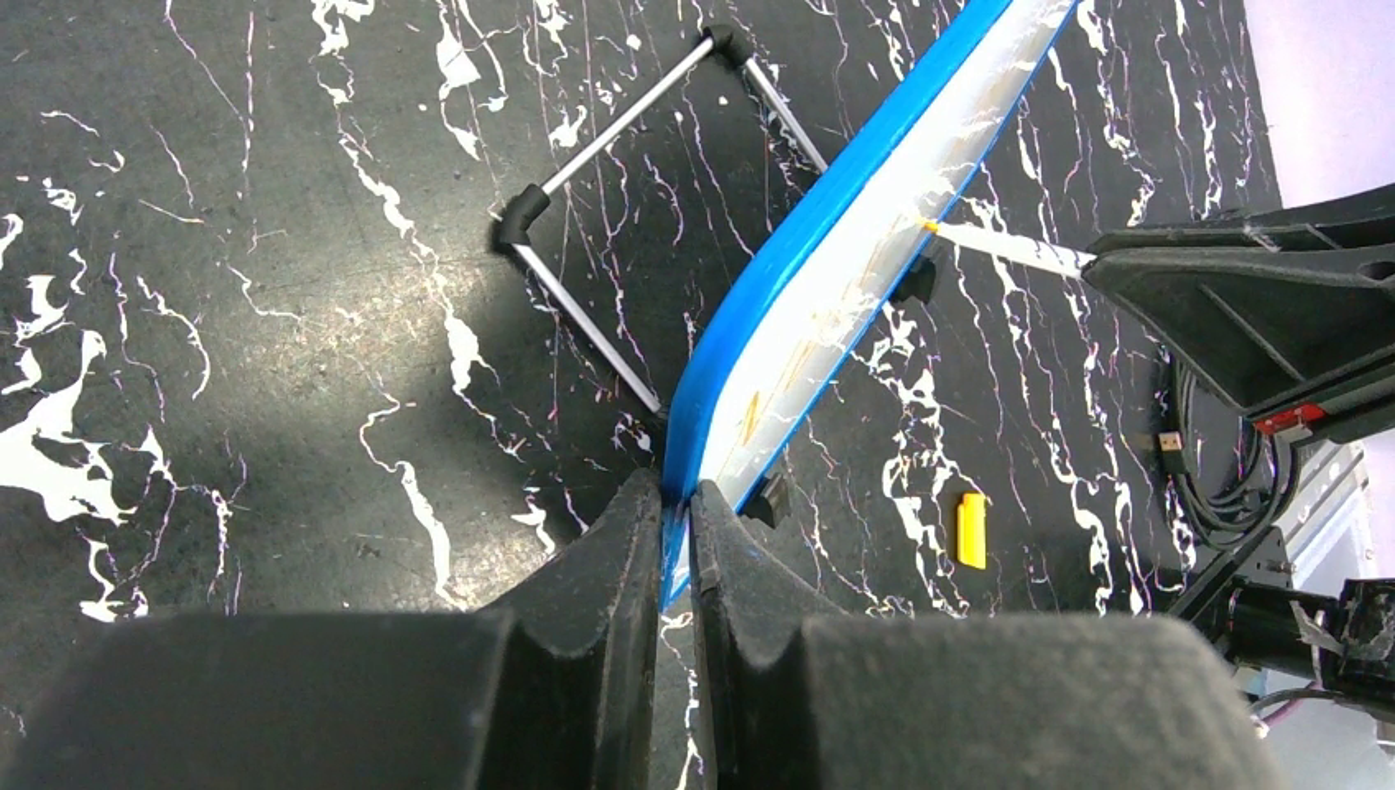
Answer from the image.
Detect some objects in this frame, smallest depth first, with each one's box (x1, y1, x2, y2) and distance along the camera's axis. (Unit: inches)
- metal rod frame: [512, 35, 827, 416], 13.1 in
- yellow block: [957, 492, 987, 569], 15.7 in

